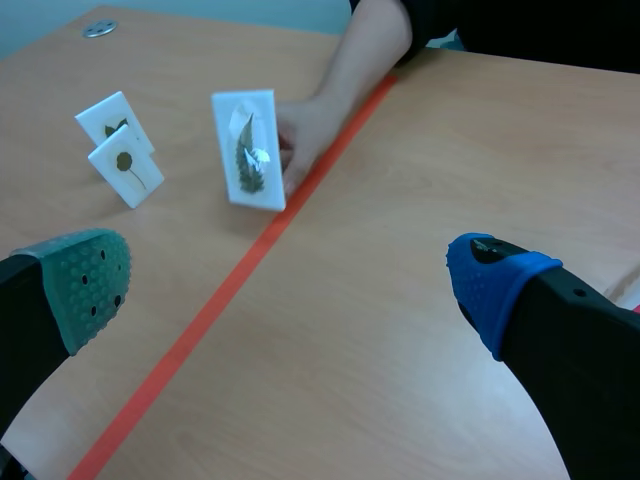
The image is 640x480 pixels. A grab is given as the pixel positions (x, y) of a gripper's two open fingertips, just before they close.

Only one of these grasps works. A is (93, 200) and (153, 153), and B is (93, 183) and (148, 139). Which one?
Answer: B

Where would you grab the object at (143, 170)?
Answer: [[93, 183], [149, 139]]

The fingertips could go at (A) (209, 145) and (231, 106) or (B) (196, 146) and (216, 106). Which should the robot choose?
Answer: A

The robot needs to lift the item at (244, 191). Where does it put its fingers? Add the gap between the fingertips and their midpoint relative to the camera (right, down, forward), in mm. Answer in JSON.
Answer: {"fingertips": [[209, 121], [289, 124]], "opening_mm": 84, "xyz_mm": [-76, -112, 380]}

